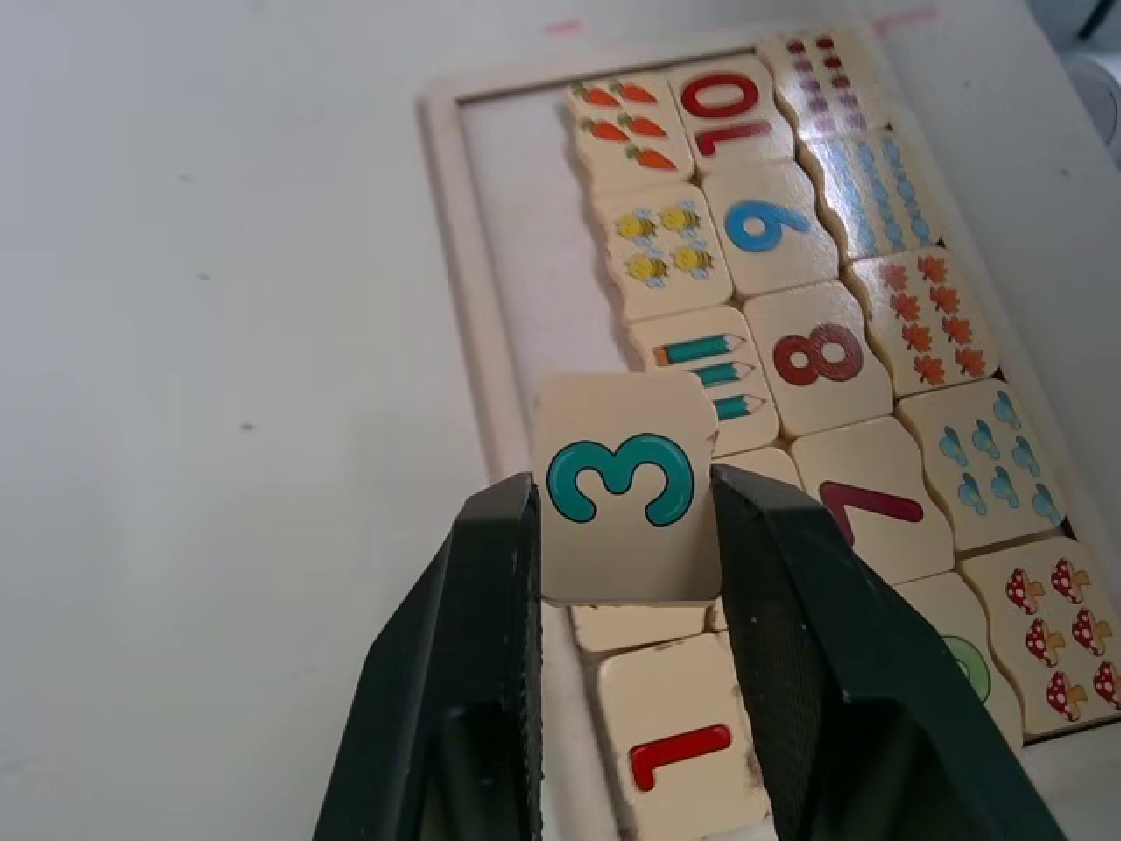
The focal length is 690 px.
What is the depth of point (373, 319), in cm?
16.9
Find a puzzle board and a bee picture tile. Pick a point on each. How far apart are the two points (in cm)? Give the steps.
Puzzle board: pixel (538, 302), depth ≈ 16.8 cm
Bee picture tile: pixel (668, 267), depth ≈ 16.8 cm
Offset in the image plane ≈ 3.3 cm
Depth offset = 16.8 − 16.8 = 0.0 cm
Total distance = √(offset in the image plane² + depth offset²) = √(3.3² + 0.0²) = 3.3 cm
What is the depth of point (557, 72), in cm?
19.0
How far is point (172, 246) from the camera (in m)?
0.175
